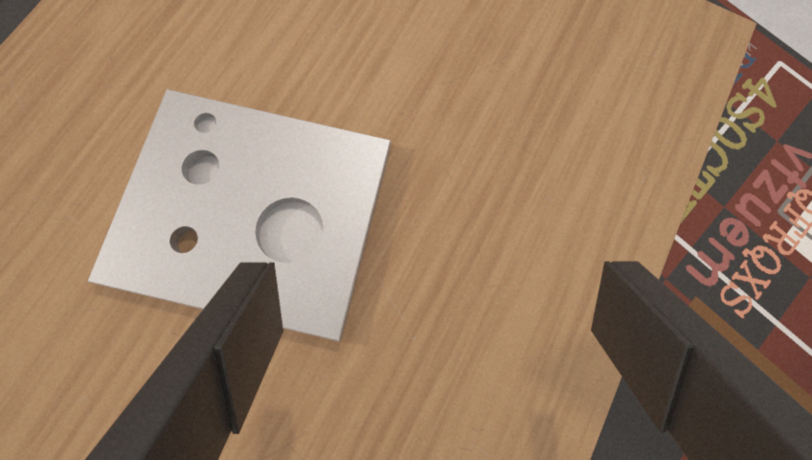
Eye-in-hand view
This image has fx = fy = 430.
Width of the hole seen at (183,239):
12 millimeters
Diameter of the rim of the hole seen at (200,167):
17 millimeters
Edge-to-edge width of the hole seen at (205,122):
11 millimeters
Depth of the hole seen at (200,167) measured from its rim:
7 millimeters
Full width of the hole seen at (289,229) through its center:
31 millimeters
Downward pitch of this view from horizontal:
76°
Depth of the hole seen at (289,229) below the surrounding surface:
7 millimeters
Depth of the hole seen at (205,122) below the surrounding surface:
4 millimeters
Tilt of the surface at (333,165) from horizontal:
0°
